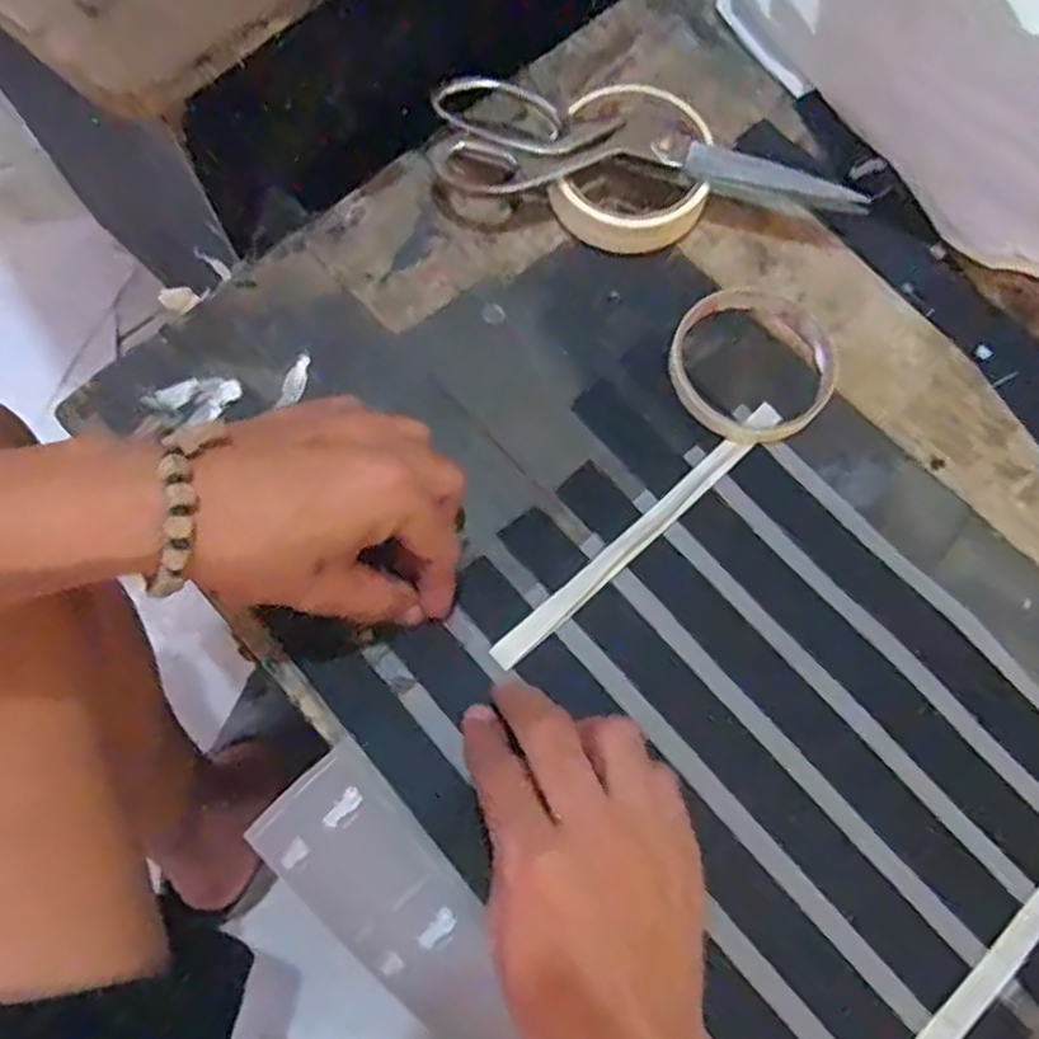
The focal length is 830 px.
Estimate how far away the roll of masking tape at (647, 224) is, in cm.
45.0
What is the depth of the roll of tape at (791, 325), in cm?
42.6
